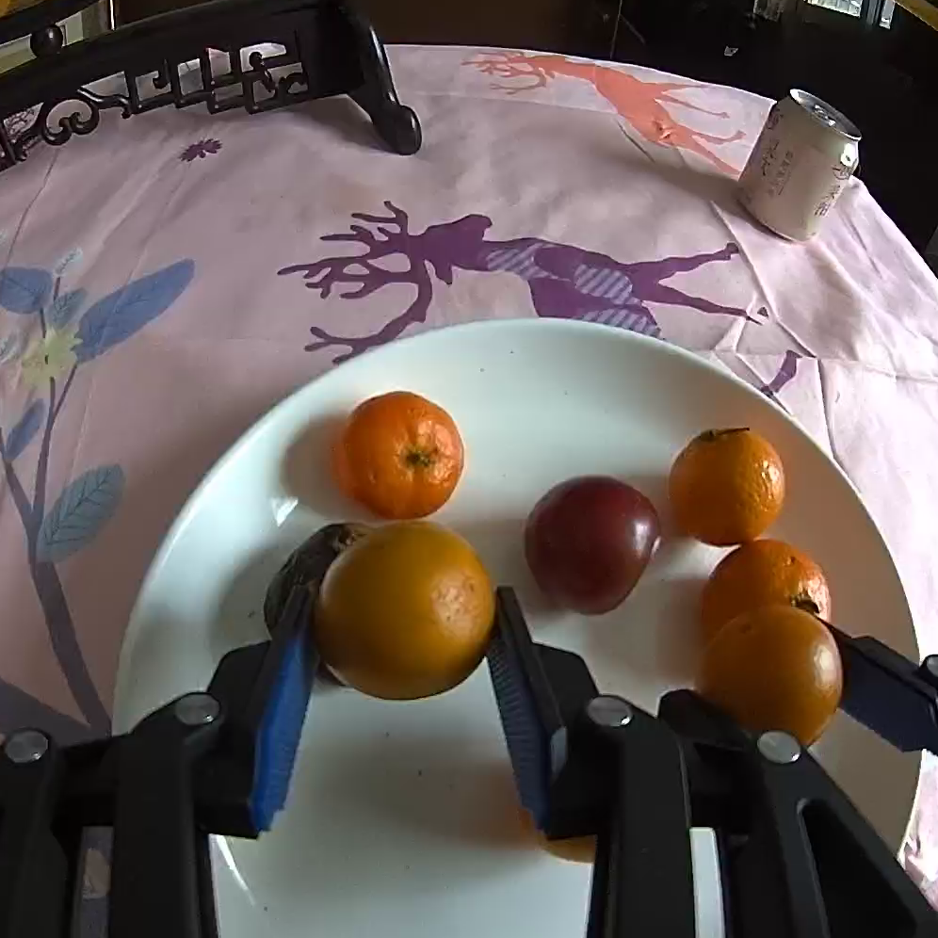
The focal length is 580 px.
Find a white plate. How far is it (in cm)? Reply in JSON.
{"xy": [396, 929], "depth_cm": 12.1}
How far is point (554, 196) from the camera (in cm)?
29.1
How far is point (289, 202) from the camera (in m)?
0.277
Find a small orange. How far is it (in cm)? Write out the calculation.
Pixel: (396, 457)
Opposite edges: (345, 422), (454, 489)
Size in the image = √((454 - 345)² + (489 - 422)²) = 128 px
Real size ≈ 3.7 cm
Distance = focal length × real size / size in the image = 580 × 3.7 / 128 = 16.8 cm
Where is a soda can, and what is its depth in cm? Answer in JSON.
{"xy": [804, 155], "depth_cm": 24.8}
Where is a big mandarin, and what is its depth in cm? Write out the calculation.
Pixel: (407, 602)
Opposite edges: (315, 609), (493, 609)
Size in the image = 493 - 315 = 178 px
Real size ≈ 3.4 cm
Distance = focal length × real size / size in the image = 580 × 3.4 / 178 = 11.1 cm
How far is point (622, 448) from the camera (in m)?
0.197
